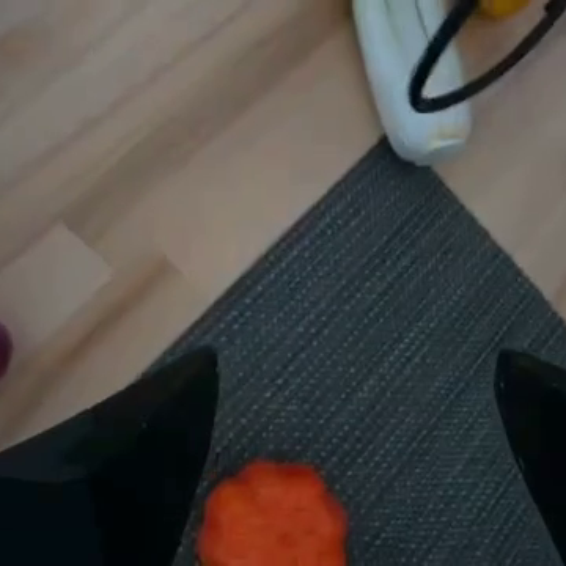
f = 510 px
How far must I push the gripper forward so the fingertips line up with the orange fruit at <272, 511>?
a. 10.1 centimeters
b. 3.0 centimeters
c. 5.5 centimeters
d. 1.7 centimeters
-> a
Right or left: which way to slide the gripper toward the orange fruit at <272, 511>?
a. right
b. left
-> b
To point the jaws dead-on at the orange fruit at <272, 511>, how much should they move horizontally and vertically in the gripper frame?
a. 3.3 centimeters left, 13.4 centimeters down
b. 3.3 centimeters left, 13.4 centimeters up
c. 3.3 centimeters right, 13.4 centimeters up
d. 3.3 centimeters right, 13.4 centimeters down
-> a
